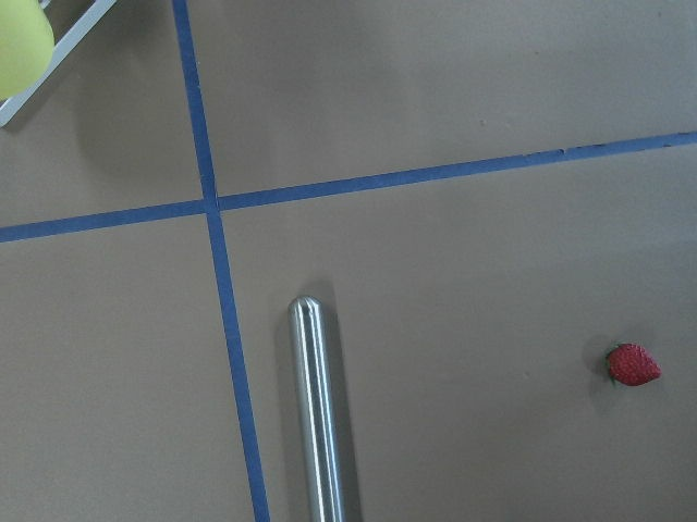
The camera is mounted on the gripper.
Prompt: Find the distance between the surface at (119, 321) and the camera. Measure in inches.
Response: It's about 13 in away.

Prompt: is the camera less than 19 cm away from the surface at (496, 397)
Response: no

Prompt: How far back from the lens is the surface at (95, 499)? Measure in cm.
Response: 33 cm or so.

